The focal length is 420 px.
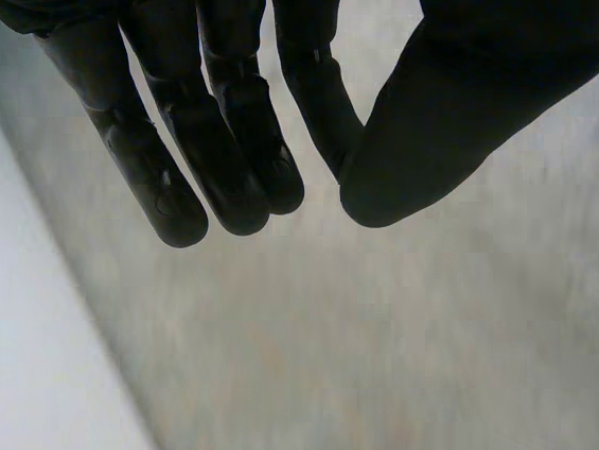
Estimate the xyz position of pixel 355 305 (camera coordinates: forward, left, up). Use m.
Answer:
(0.639, -0.086, -0.124)

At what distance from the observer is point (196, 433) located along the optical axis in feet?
1.971

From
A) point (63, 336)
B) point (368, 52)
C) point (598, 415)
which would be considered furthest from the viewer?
point (368, 52)

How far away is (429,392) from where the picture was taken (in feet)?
1.892

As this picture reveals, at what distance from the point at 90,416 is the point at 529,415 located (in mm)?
606

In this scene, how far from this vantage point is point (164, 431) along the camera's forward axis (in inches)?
23.97

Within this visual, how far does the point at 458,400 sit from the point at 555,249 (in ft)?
0.881

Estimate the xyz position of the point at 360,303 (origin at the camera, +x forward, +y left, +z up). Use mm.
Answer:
(639, -94, -120)

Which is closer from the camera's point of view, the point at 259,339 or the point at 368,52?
the point at 259,339

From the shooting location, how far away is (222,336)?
0.651m

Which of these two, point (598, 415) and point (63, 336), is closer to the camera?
point (598, 415)

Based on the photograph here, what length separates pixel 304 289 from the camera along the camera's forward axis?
66.1cm

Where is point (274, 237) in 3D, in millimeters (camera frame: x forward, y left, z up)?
(703, 43, -21)

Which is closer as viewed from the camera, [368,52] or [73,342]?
[73,342]

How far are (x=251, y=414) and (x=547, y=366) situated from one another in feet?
1.378

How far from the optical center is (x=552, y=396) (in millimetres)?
552

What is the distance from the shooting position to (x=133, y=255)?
72.9 centimetres

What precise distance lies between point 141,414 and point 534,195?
704 mm

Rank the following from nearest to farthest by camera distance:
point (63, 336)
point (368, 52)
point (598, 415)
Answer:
point (598, 415), point (63, 336), point (368, 52)

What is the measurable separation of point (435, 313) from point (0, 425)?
0.590m

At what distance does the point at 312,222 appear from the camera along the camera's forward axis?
0.703m

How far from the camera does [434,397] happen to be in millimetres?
574

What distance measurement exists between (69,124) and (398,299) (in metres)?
0.747
